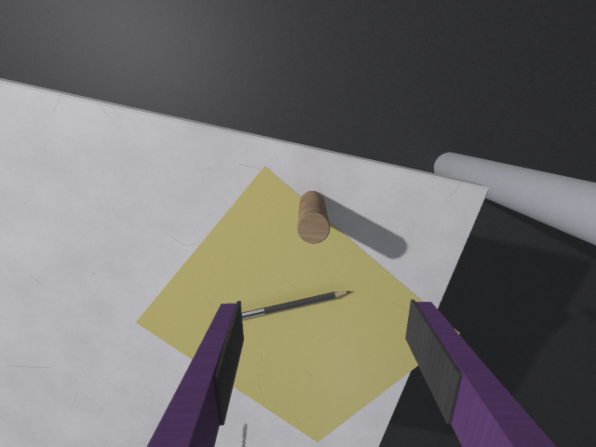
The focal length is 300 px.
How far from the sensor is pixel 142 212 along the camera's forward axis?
28.3 centimetres

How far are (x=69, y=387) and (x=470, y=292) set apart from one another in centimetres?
120.4

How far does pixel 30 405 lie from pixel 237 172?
15.73 inches

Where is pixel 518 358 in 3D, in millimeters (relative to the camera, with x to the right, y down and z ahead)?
(896, 547, 1215)

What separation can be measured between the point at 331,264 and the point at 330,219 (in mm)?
47

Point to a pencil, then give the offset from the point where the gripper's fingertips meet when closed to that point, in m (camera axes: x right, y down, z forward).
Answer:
(292, 304), offset (-0.015, 0.046, 0.192)

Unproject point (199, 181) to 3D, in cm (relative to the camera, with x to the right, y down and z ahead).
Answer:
(-8.9, -3.8, 27.1)

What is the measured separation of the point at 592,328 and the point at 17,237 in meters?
1.71

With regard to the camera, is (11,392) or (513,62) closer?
(11,392)

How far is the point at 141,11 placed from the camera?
2.838 feet

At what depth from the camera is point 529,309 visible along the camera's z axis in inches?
44.92

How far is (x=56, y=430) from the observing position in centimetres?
38.1

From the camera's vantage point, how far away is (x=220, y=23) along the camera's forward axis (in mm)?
869

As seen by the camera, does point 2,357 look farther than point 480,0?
No

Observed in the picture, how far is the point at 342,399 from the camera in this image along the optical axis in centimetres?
34.9

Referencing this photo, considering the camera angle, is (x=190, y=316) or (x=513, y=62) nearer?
(x=190, y=316)

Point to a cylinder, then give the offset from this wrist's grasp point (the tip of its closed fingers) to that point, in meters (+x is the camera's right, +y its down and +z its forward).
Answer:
[313, 218], offset (0.001, -0.039, 0.095)

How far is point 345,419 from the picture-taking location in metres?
0.36

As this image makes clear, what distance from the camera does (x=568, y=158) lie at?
3.146ft
